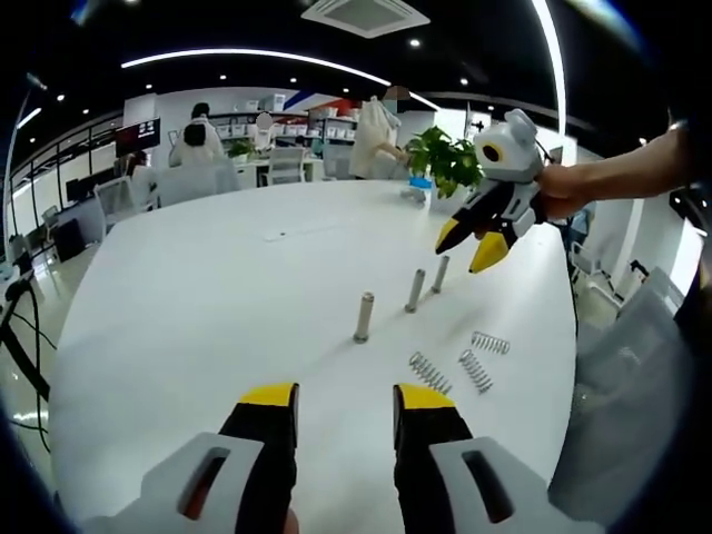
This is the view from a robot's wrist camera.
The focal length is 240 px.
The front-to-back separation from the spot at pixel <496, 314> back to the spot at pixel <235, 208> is 352 millimeters.
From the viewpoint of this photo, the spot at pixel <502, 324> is 287 millimeters away.
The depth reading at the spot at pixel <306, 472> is 124 millimeters.
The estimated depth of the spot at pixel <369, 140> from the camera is 1421 millimeters.
